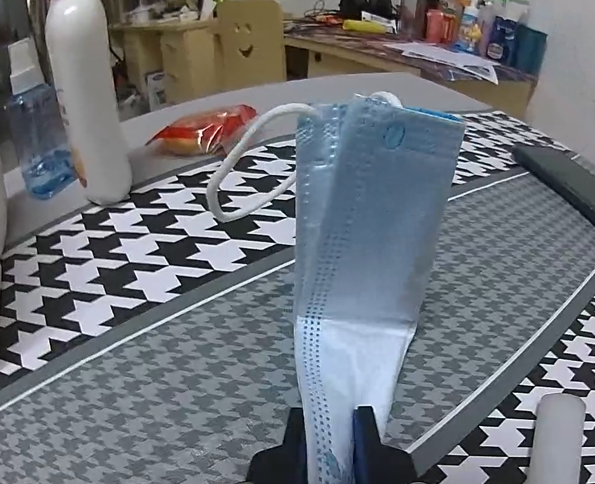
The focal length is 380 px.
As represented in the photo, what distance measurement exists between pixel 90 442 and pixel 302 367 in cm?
8.7

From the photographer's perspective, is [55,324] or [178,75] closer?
[55,324]

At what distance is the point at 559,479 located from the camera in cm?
8.7

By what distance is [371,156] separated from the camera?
93 mm

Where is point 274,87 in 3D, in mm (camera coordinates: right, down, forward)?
(-30, -190, 436)

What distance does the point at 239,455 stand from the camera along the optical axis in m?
0.112

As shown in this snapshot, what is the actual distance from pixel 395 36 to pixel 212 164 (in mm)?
946

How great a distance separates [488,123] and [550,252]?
0.817ft

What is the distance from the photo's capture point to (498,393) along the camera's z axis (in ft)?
0.420

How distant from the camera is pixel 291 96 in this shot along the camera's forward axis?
406 millimetres

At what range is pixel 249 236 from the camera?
0.667ft

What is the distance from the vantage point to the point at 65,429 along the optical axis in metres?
0.115

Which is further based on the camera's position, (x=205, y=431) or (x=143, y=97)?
(x=143, y=97)

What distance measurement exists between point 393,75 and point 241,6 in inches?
26.82

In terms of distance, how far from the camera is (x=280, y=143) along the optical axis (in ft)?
0.980

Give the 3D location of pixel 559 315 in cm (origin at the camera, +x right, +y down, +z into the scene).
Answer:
(13.7, 3.3, 16.2)

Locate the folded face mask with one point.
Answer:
[369,237]

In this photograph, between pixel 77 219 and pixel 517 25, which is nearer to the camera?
pixel 77 219
